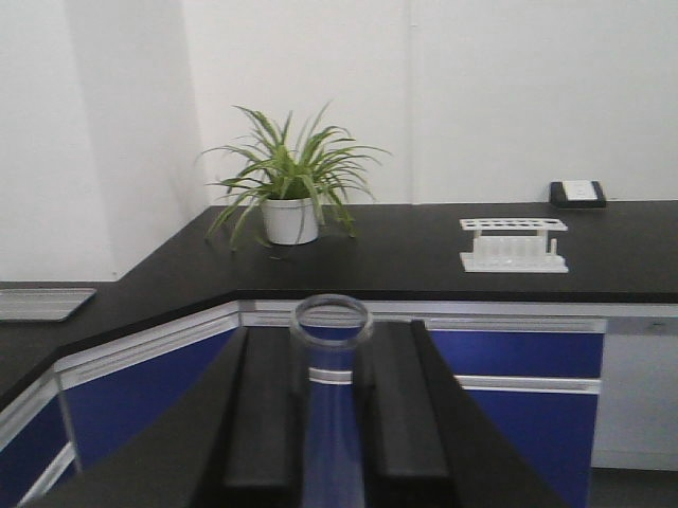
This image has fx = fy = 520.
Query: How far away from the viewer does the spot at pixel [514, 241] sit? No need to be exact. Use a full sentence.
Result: The picture puts the spot at pixel [514, 241] at a depth of 1.2 m.
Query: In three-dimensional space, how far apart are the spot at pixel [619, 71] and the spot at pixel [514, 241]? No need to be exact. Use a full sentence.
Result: The Euclidean distance from the spot at pixel [619, 71] to the spot at pixel [514, 241] measures 0.8 m.
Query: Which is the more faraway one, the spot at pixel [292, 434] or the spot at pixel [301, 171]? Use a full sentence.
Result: Between the spot at pixel [301, 171] and the spot at pixel [292, 434], the one that lies farther from the camera is the spot at pixel [301, 171].
